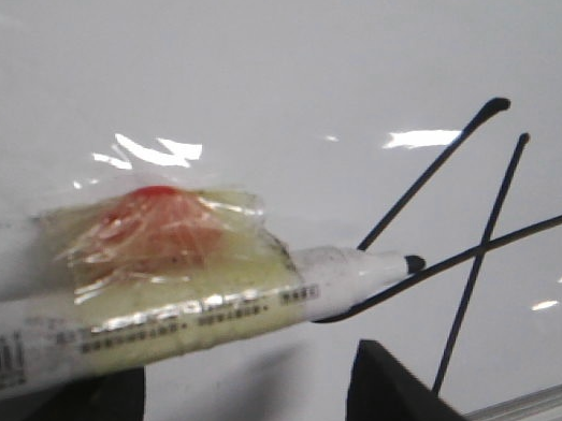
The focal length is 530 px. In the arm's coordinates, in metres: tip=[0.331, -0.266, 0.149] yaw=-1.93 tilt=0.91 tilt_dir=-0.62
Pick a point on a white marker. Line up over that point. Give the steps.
White marker: pixel (172, 311)
Where the gripper would land: (216, 393)
Gap right in the image ≈ -0.021 m
Gap up in the image ≈ 0.005 m
Image right, in the arm's axes = (cos(yaw), sin(yaw)) = (cos(-1.93), sin(-1.93)) = (-0.352, -0.936)
Image up, in the arm's axes = (-sin(yaw), cos(yaw)) = (0.936, -0.352)
Move = gap right × image right + gap up × image up = -0.021 × (-0.352, -0.936) + 0.005 × (0.936, -0.352) = (0.012, 0.018) m
Goal = tip + move = (0.331, -0.266) + (0.012, 0.018) = (0.343, -0.248) m
Length of the move = √(0.012² + 0.018²) = 0.022 m
Lined up to begin with (within 0.02 m)? 0.022 ≥ 0.02, so no
